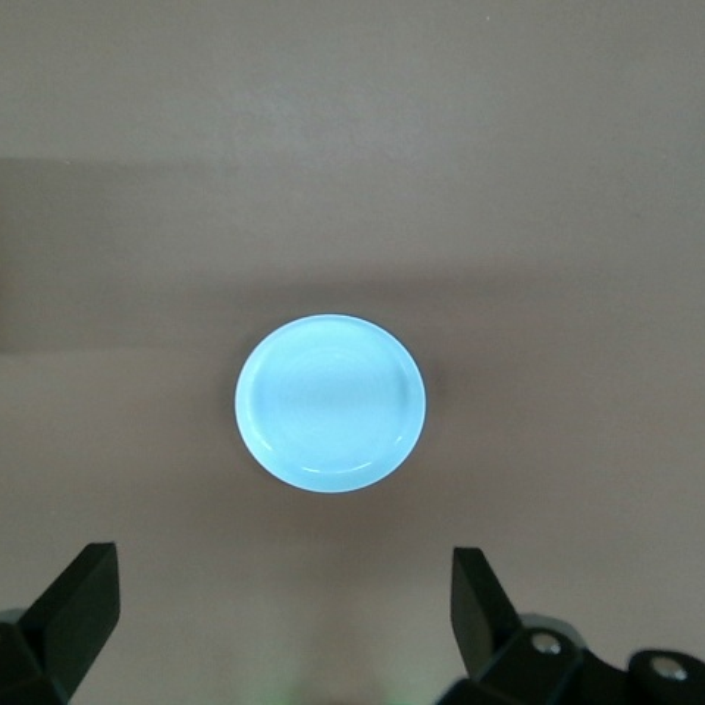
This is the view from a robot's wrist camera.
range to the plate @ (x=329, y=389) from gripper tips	40.1 centimeters
